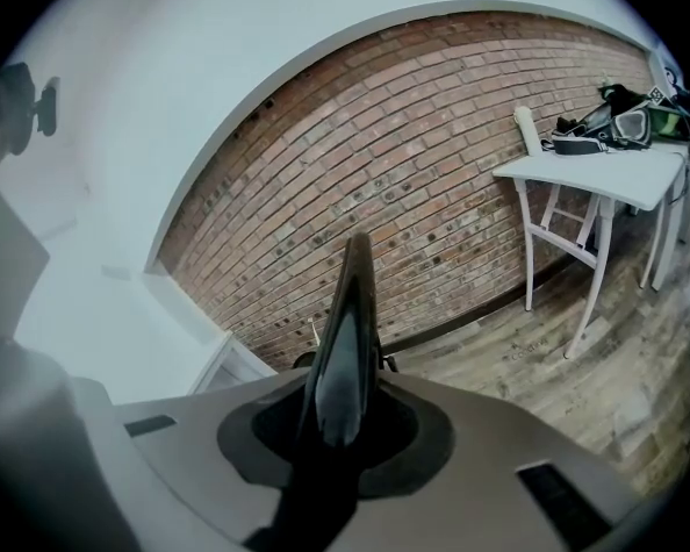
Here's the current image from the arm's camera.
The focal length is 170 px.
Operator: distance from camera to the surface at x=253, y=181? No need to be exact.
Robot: Roughly 62 cm.
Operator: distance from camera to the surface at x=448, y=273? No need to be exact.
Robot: Roughly 75 cm.
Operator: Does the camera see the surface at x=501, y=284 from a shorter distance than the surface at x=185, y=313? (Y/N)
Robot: Y.
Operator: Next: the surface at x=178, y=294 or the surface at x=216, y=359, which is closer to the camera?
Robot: The surface at x=216, y=359.
